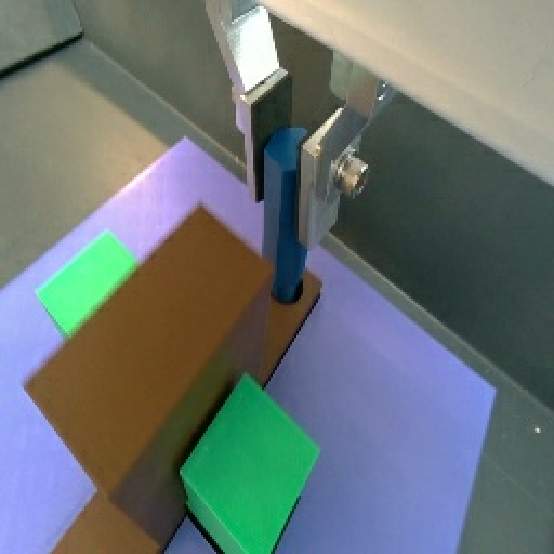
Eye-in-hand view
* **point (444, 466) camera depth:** 16cm.
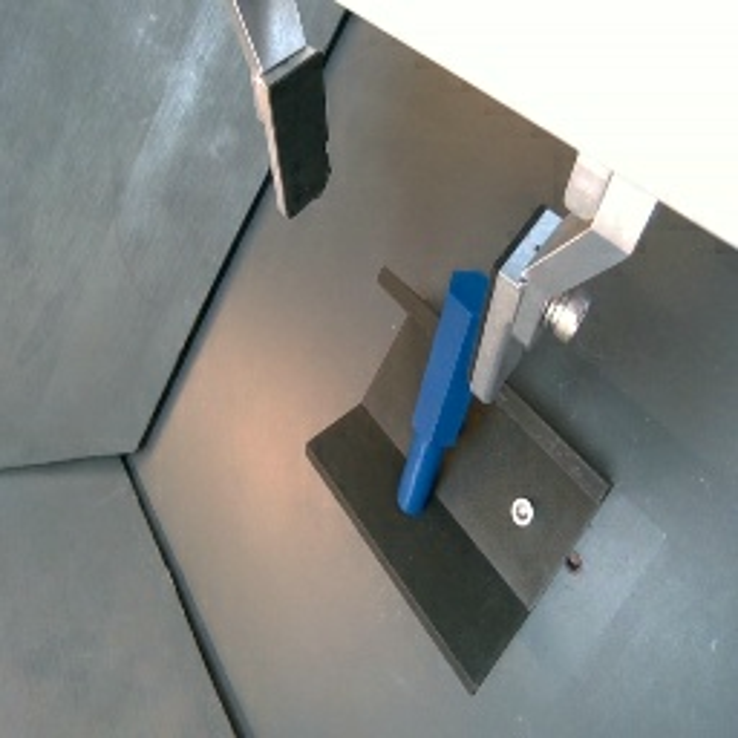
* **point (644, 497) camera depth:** 19cm.
